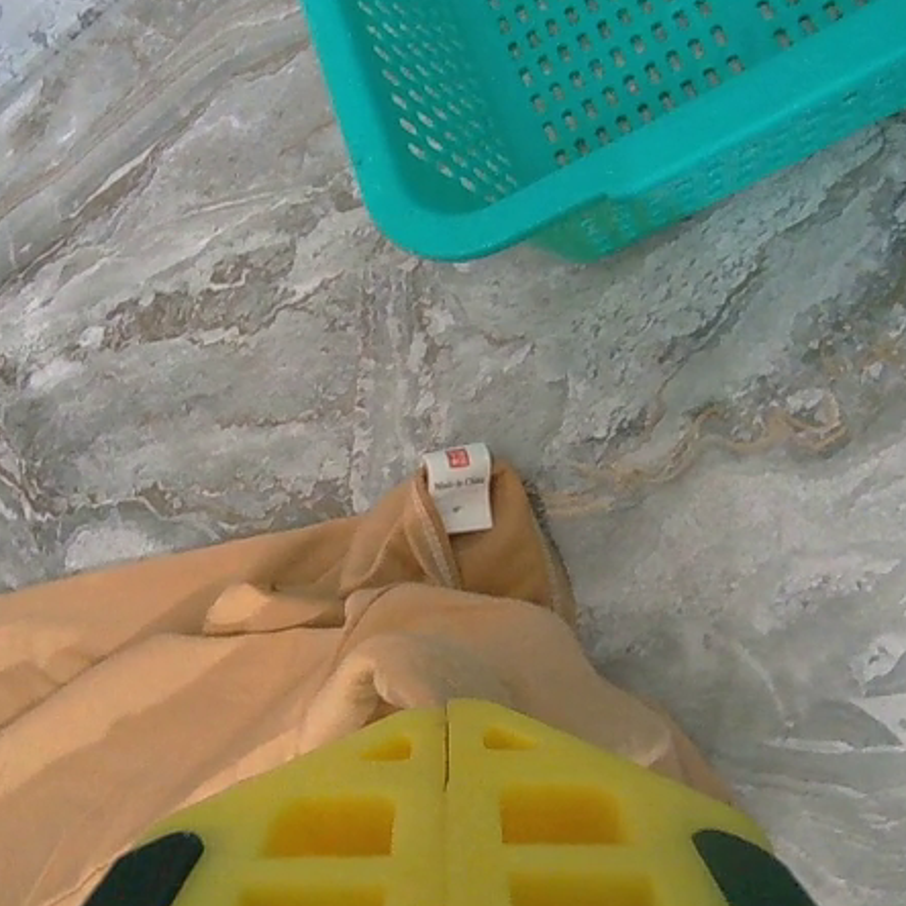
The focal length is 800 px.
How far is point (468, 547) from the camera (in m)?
0.292
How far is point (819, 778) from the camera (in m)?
0.245
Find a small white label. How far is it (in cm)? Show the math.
Location: (458, 486)
Endpoints: (454, 447), (470, 531)
Span in pixels = √((470 − 454)² + (531 − 447)²) = 86 px
Real span ≈ 3.2 cm
Distance from the camera = focal length × real span ÷ span in pixels = 800 × 3.2 ÷ 86 = 29.8 cm
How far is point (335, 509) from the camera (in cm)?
33.6
